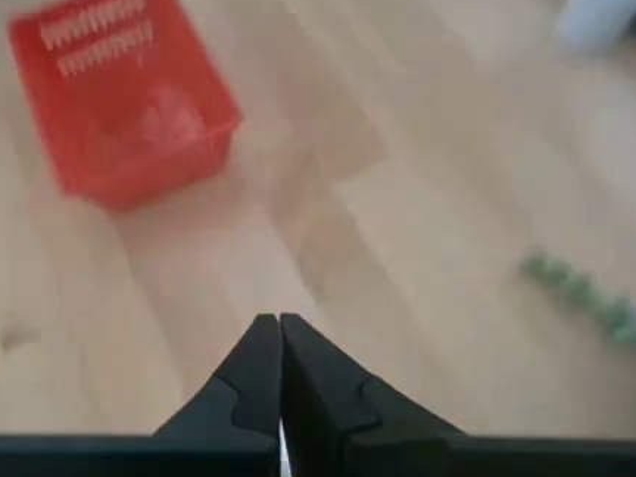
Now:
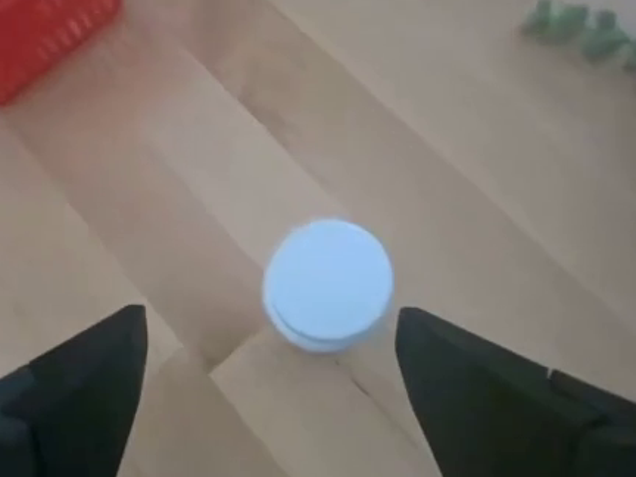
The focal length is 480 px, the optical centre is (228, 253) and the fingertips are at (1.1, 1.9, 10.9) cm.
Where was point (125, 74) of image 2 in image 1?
[211, 212]
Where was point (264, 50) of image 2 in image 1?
[320, 226]
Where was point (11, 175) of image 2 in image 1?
[108, 269]
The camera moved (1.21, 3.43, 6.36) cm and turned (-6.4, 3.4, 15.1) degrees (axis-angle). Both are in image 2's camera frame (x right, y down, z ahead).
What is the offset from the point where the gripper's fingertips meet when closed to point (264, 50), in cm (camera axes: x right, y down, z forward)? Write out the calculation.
In image 1: (320, 226)
Lens distortion: small
Corrected for the turn = (320, 226) rotated by (6.4, -3.4, -15.1) degrees = (275, 153)
Shift in y = 153 - 50 = 103 px
Pixels from centre = 153 - 253 = -100 px
Depth = (focal length × move down - pixels from centre × move ahead) / shift = (480 × 3.43 - (-100) × 6.36) / 103 = (1646.4 - (-636)) / 103 = 2282.4 / 103 = 22.2 cm
Right of the camera = (x - centre x) × depth / focal length = (264 - 228) × 22.2 / 480 = 1.7 cm
Down from the camera = (y - centre y) × depth / focal length = (50 - 253) × 22.2 / 480 = -9.4 cm
From the fingertips = (right, down, depth) - fingertips = (1.7, -9.4, 22.2) - (1.1, 1.9, 10.9) = (0.6, -11.3, 11.3) cm
Would closing now pinch that exact spot? no
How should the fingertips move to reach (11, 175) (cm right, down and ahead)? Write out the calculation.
In image 1: (108, 269)
Lens distortion: small
Corrected for the turn = (108, 269) rotated by (6.4, -3.4, -15.1) degrees = (79, 251)
Shift in y = 251 - 175 = 76 px
Pixels from centre = 251 - 253 = -2 px
Depth = (focal length × move down - pixels from centre × move ahead) / shift = (480 × 3.43 - (-2) × 6.36) / 76 = (1646.4 - (-12.72)) / 76 = 1659.12 / 76 = 21.8 cm
Right of the camera = (x - centre x) × depth / focal length = (11 - 228) × 21.8 / 480 = -9.9 cm
Down from the camera = (y - centre y) × depth / focal length = (175 - 253) × 21.8 / 480 = -3.5 cm
From the fingertips = (right, down, depth) - fingertips = (-9.9, -3.5, 21.8) - (1.1, 1.9, 10.9) = (-11.0, -5.4, 10.9) cm
Would closing now pinch that exact spot? no
